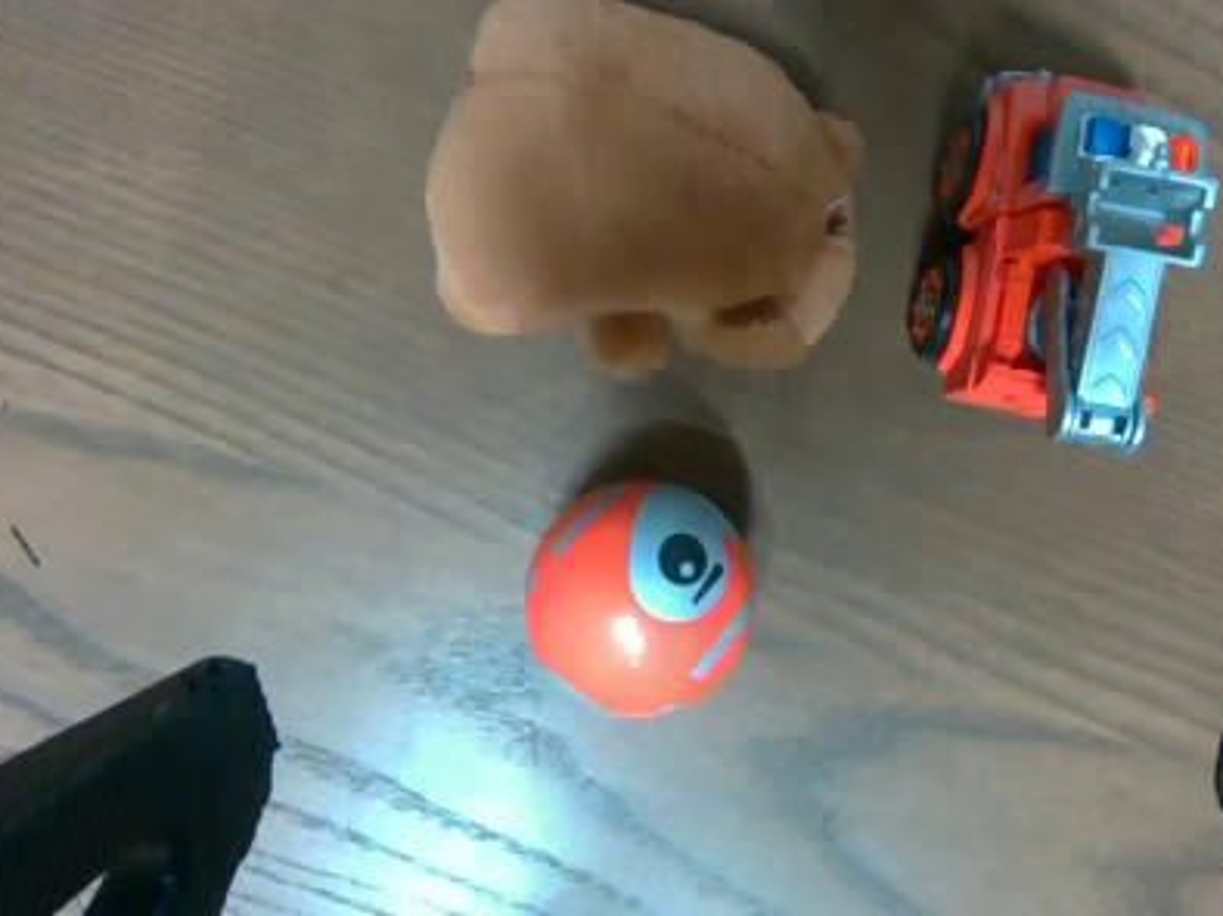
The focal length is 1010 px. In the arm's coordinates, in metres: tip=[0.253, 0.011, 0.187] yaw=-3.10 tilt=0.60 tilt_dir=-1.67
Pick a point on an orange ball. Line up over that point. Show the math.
Orange ball: at (637, 600)
Going straight down, the gripper lands at: (666, 583)
Error right in the picture ≈ -0.006 m
Error up in the picture ≈ -0.005 m
Picture right, in the arm's axes = (cos(yaw), sin(yaw)) = (cos(-3.10), sin(-3.10)) = (-0.999, -0.042)
Picture up, in the arm's axes = (-sin(yaw), cos(yaw)) = (0.042, -0.999)
Move = error right × picture right + error up × picture up = -0.006 × (-0.999, -0.042) + (-0.005) × (0.042, -0.999) = (0.006, 0.005) m
Goal = tip + move = (0.253, 0.011) + (0.006, 0.005) = (0.259, 0.016) m
Distance to move = √(0.006² + 0.005²) = 0.008 m
Lined up before moving (within 0.02 m)? 0.008 < 0.02, so yes
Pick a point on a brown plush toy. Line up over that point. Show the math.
Brown plush toy: at (644, 169)
Going straight down, the gripper lands at: (666, 583)
Error right in the picture ≈ -0.007 m
Error up in the picture ≈ 0.088 m
Picture right, in the arm's axes = (cos(yaw), sin(yaw)) = (cos(-3.10), sin(-3.10)) = (-0.999, -0.042)
Picture up, in the arm's axes = (-sin(yaw), cos(yaw)) = (0.042, -0.999)
Move = error right × picture right + error up × picture up = -0.007 × (-0.999, -0.042) + 0.088 × (0.042, -0.999) = (0.011, -0.088) m
Goal = tip + move = (0.253, 0.011) + (0.011, -0.088) = (0.264, -0.077) m
Distance to move = √(0.011² + (-0.088)²) = 0.089 m
Lined up before moving (within 0.02 m)? 0.089 ≥ 0.02, so no
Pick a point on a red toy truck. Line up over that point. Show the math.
Red toy truck: at (1072, 200)
Going straight down, the gripper lands at: (666, 583)
Error right in the picture ≈ 0.094 m
Error up in the picture ≈ 0.090 m
Picture right, in the arm's axes = (cos(yaw), sin(yaw)) = (cos(-3.10), sin(-3.10)) = (-0.999, -0.042)
Picture up, in the arm's axes = (-sin(yaw), cos(yaw)) = (0.042, -0.999)
Move = error right × picture right + error up × picture up = 0.094 × (-0.999, -0.042) + 0.090 × (0.042, -0.999) = (-0.090, -0.094) m
Goal = tip + move = (0.253, 0.011) + (-0.090, -0.094) = (0.163, -0.083) m
Distance to move = √((-0.090)² + (-0.094)²) = 0.130 m
Lined up before moving (within 0.02 m)? 0.130 ≥ 0.02, so no
